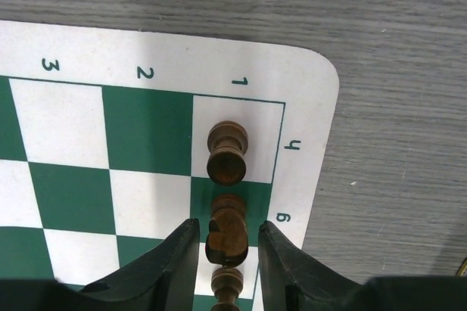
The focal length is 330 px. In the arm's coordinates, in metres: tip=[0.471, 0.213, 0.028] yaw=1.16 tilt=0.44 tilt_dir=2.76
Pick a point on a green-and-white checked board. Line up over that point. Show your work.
Green-and-white checked board: pixel (68, 113)
Where the gripper would land: (226, 225)
Offset right in the picture ~ -0.066 m
Offset up in the picture ~ 0.050 m
Picture right, in the arm's axes = (cos(yaw), sin(yaw)) = (cos(1.16), sin(1.16)) = (0.399, 0.917)
Picture up, in the arm's axes = (-sin(yaw), cos(yaw)) = (-0.917, 0.399)
Move = offset right * picture right + offset up * picture up = -0.066 * (0.399, 0.917) + 0.050 * (-0.917, 0.399) = (-0.072, -0.041) m
New position = tip + move = (0.471, 0.213) + (-0.072, -0.041) = (0.399, 0.172) m
Distance to move = sqrt((-0.072)**2 + (-0.041)**2) = 0.083 m
Lined up to begin with (within 0.02 m)? 0.083 >= 0.02, so no
